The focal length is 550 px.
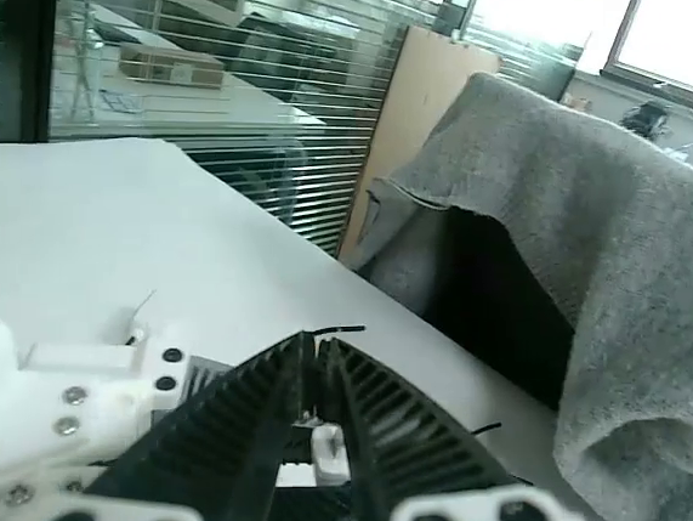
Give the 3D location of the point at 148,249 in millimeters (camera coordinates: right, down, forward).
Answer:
(-194, -11, 533)

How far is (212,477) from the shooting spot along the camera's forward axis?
8.6 cm

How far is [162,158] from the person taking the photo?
0.727 metres

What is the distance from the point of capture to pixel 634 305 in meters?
0.379

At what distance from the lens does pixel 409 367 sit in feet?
1.627

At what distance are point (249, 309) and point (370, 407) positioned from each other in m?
0.411

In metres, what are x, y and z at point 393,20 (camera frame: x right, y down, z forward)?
(0.112, -0.572, 1.318)

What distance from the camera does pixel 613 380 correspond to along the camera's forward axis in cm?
36.1

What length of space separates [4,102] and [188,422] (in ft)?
2.712

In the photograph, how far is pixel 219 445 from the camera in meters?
0.092

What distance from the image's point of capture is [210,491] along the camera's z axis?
83mm

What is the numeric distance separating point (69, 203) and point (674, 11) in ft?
9.613

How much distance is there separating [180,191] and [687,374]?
54.0cm

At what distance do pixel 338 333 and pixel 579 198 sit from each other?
0.233 meters

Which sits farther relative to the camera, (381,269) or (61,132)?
(61,132)

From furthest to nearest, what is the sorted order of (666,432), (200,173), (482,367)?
(200,173) > (482,367) > (666,432)

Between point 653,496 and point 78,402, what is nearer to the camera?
point 78,402

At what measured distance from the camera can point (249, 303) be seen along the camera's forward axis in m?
0.507

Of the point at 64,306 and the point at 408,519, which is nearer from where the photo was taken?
the point at 408,519

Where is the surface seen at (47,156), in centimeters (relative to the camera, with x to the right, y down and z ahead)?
(-35.2, -12.3, 63.8)

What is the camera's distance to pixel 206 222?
24.11 inches

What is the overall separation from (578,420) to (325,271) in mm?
311

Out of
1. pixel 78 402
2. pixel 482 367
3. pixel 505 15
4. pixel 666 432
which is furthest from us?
pixel 505 15
